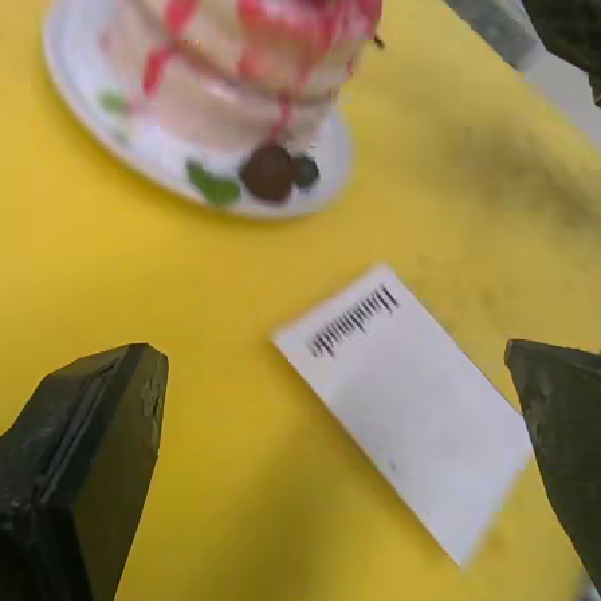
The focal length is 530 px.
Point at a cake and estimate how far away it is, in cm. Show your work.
Pixel: (232, 71)
Endpoints: (117, 73), (352, 73)
Size in the image = 352 − 117 = 235 px
True size ≈ 7.6 cm
Distance from the camera = focal length × true size / size in the image = 530 × 7.6 / 235 = 17.1 cm
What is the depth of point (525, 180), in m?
0.340
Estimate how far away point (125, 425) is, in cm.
7.4
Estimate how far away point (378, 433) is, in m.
0.161
